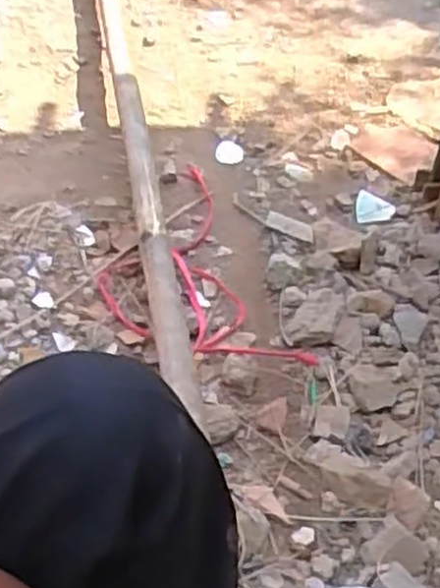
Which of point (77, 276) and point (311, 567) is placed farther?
point (77, 276)

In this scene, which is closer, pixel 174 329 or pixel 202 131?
pixel 174 329

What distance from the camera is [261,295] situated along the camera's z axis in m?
1.10

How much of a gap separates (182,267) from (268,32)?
2.094ft

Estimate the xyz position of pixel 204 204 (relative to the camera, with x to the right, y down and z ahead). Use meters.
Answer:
(-0.024, -0.136, 1.217)

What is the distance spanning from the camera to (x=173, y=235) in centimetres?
116.7

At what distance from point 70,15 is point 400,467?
41.21 inches

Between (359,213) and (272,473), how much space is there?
49.9 centimetres

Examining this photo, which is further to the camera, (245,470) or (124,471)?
(245,470)

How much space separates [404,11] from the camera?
5.403 feet

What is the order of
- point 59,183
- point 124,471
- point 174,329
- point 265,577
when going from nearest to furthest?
point 124,471 → point 265,577 → point 174,329 → point 59,183

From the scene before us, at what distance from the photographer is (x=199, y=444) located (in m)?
0.46

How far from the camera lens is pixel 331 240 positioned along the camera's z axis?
45.07 inches

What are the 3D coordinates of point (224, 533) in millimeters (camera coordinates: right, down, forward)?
(3, 160, 502)

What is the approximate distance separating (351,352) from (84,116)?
634 mm

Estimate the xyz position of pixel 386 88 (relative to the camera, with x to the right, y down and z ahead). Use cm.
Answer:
(30.1, -36.6, 144.5)

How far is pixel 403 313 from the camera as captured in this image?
105.9 centimetres

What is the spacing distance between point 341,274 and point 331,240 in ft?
0.20

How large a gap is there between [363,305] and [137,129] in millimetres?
419

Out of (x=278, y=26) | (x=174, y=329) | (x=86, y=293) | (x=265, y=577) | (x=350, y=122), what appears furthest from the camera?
(x=278, y=26)

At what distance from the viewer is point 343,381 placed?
0.99m

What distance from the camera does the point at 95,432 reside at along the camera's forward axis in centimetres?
40.7

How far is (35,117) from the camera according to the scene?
1324mm
